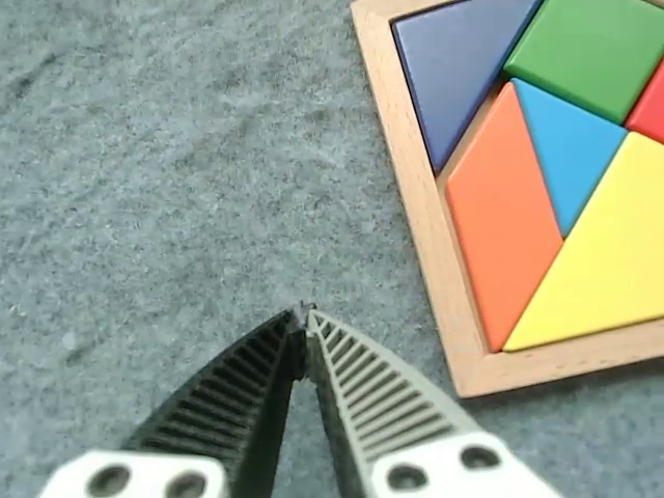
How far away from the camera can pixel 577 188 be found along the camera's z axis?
125mm

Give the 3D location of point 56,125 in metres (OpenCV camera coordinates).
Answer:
(-0.094, -0.043, 0.161)

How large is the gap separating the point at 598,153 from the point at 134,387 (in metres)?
0.150

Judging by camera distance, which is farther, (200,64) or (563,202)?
(200,64)

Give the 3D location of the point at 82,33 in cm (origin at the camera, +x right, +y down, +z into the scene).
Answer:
(-8.7, -7.6, 16.4)

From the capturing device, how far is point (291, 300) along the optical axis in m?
0.142

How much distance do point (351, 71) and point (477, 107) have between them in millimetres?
42

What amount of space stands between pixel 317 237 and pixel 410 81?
0.053 m

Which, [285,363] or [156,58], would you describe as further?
[156,58]

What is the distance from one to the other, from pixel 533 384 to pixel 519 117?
0.241 ft

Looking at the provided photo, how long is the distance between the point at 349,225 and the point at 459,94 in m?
0.049

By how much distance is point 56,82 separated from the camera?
163 millimetres

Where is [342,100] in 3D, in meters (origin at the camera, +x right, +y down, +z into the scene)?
(0.004, -0.047, 0.148)

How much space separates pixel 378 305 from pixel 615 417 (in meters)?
0.070

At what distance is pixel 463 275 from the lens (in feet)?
0.419

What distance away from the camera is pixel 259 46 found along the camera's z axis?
154 mm

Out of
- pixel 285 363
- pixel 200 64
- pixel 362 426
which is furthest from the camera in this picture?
pixel 200 64

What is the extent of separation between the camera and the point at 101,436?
14.5 cm

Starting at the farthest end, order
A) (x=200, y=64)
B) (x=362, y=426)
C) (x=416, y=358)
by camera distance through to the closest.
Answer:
(x=200, y=64) → (x=416, y=358) → (x=362, y=426)

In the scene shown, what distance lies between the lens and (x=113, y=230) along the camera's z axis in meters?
0.153

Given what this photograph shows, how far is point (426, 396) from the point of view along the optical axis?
91mm

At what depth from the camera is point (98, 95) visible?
0.160m
